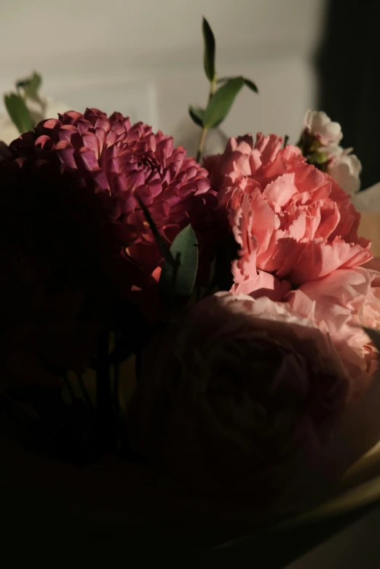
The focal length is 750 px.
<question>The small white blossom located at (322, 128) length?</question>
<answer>2.4 centimetres</answer>
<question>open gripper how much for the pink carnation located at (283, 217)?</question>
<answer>7.0 centimetres</answer>
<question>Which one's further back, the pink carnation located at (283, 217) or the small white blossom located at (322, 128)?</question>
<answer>the small white blossom</answer>
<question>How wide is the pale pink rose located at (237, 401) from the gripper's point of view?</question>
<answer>7.9 centimetres</answer>
